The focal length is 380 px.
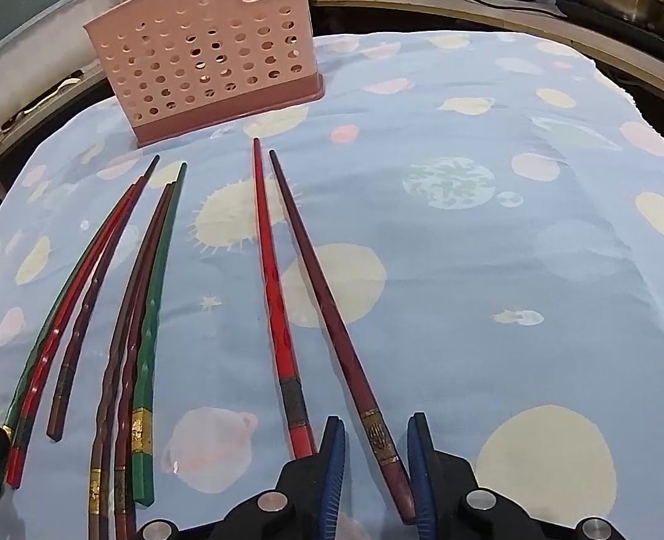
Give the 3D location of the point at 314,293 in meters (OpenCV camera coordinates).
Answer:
(-0.008, 0.010, 0.172)

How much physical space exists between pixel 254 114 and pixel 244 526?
31.8 cm

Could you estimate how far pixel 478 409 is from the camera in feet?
0.396

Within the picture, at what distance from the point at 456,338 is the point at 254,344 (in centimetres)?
8.4

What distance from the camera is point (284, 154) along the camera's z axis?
0.258 m

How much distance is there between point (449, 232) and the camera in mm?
181

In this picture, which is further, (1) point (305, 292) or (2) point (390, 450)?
(1) point (305, 292)

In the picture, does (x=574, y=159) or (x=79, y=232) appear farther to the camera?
(x=79, y=232)

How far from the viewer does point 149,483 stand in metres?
0.122

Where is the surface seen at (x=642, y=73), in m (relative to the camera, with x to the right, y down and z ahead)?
(0.419, -0.312, 0.358)

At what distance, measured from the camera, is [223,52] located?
0.895 feet

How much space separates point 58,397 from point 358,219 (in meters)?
0.187

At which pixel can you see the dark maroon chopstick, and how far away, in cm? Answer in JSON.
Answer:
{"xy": [339, 322], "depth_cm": 15.6}

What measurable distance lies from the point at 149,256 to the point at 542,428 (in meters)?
0.219

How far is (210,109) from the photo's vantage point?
0.313 metres

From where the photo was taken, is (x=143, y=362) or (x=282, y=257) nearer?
(x=143, y=362)

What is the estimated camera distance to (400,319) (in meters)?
0.153

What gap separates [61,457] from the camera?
0.448ft
